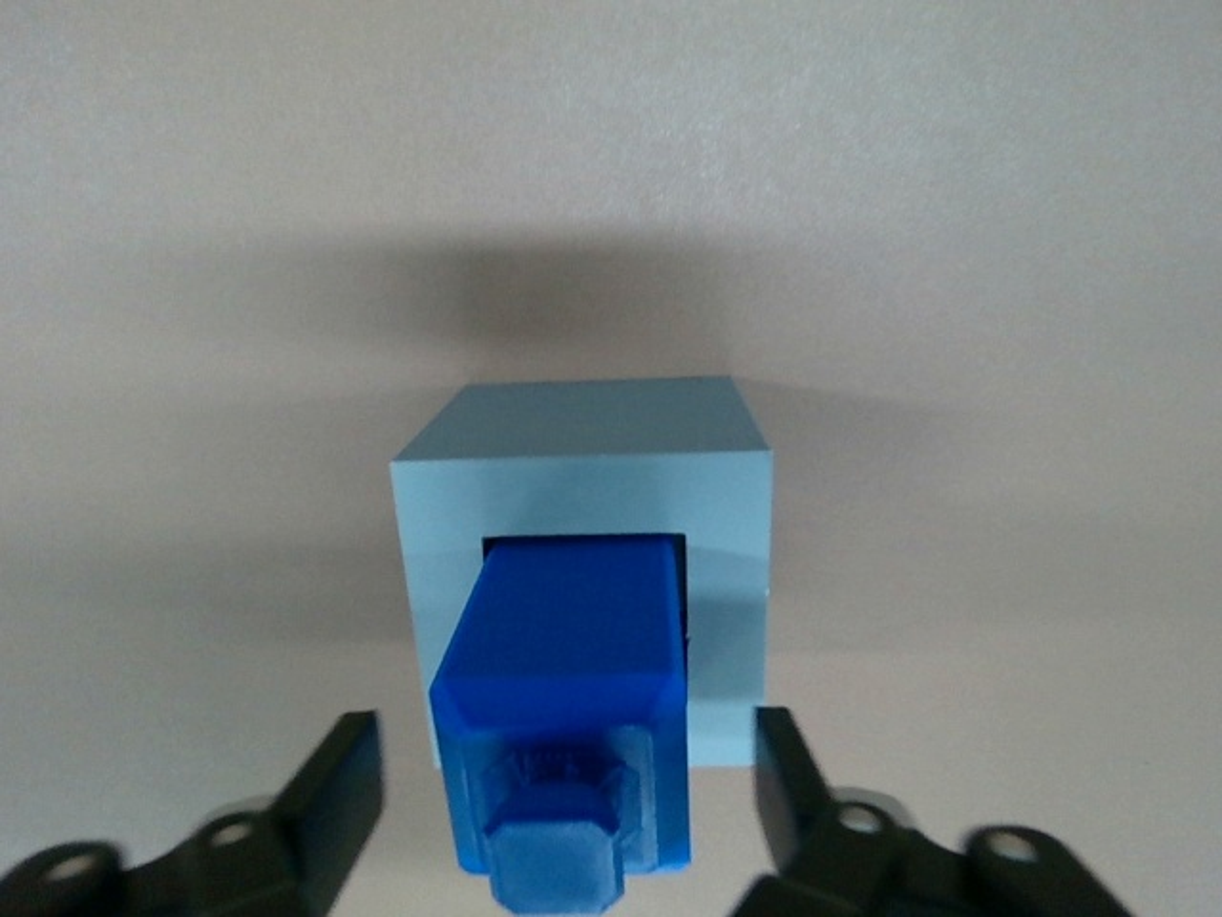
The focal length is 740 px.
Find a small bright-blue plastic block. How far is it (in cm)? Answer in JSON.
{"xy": [558, 696], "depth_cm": 12.7}
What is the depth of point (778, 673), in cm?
28.1
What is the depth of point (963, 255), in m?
0.230
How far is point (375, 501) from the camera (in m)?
0.262
